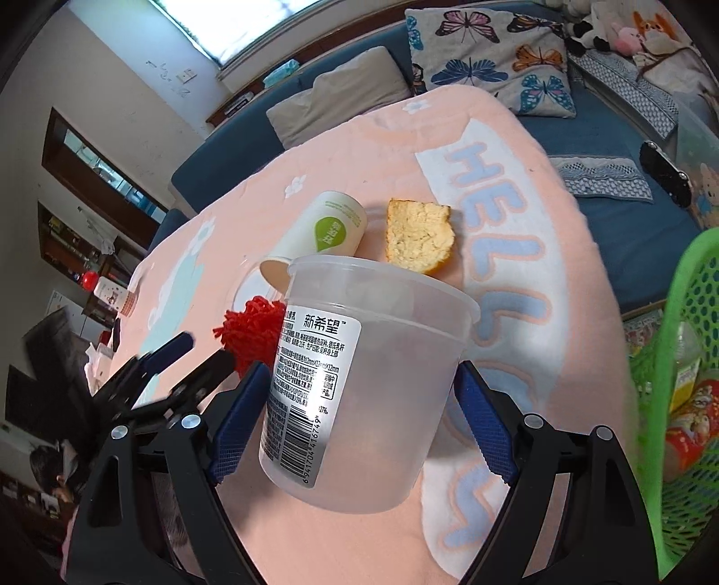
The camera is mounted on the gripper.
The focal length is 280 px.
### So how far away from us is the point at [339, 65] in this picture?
It's roughly 831 mm from the lens.

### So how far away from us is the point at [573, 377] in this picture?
It's roughly 120 mm from the lens.

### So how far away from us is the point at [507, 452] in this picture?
It's roughly 64 mm from the lens.

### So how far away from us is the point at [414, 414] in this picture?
It's roughly 92 mm from the lens.

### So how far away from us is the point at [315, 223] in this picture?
It's roughly 209 mm from the lens.

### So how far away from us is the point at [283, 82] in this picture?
It's roughly 947 mm from the lens.

